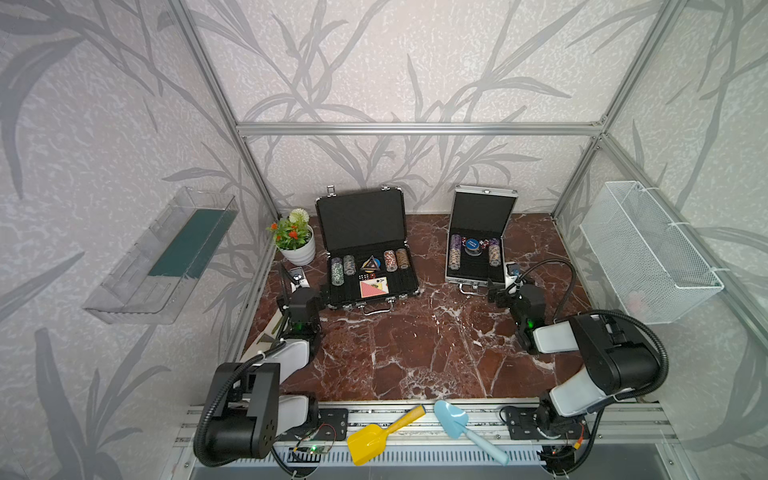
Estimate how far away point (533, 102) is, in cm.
92.1
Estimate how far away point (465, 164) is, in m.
1.099
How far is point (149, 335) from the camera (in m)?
0.665
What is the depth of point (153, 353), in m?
0.675
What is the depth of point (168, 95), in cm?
71.8
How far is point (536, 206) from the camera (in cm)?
125.9
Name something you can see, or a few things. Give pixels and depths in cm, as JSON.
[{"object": "silver aluminium poker case", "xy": [479, 222], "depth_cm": 106.6}, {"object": "yellow toy shovel", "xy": [367, 443], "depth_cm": 72.0}, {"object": "potted plant red flowers", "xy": [293, 233], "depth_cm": 96.3}, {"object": "pink object in basket", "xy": [633, 299], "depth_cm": 75.3}]
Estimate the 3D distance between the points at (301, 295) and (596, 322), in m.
0.620
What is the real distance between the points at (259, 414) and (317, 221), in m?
0.668
